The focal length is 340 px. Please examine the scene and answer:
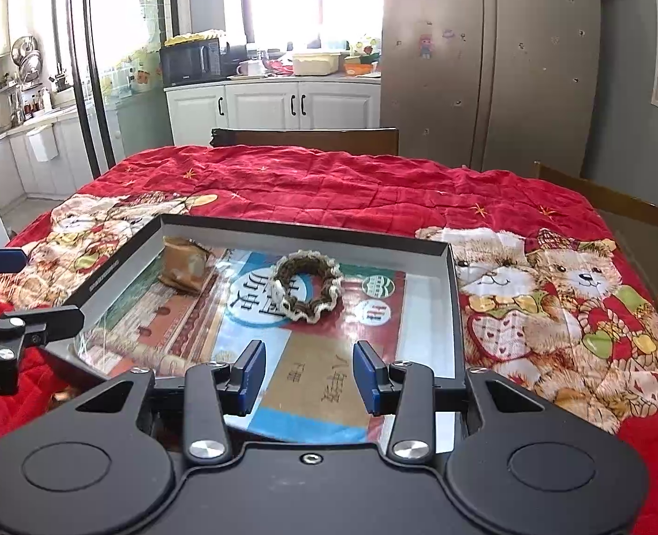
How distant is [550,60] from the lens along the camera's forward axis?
3.132 feet

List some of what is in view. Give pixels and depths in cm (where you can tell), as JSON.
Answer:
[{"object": "crumpled tan snack packet", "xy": [185, 266], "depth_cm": 29.9}, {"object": "shallow black cardboard tray", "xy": [304, 231], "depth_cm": 34.0}, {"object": "brown-and-cream braided cord bracelet", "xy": [308, 287]}, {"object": "glossy printed book", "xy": [313, 367], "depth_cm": 24.3}]

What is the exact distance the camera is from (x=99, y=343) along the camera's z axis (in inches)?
9.71

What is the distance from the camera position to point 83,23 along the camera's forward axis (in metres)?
1.111

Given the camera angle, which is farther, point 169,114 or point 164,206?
point 169,114

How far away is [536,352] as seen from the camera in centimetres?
24.9

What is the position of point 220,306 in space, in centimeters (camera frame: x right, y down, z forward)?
(-9.5, 3.4, 29.3)

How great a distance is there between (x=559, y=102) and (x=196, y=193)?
53.33 inches

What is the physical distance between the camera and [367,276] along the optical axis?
32.2cm

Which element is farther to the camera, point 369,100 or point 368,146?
point 369,100

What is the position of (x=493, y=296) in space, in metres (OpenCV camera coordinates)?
(0.156, 0.028, 0.303)

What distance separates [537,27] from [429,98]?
56.6cm

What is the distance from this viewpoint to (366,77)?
1.551 m

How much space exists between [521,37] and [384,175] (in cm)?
105.3

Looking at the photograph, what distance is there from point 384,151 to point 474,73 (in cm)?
74.6

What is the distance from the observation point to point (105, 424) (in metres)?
0.054

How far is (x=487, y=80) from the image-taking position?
3.581 ft
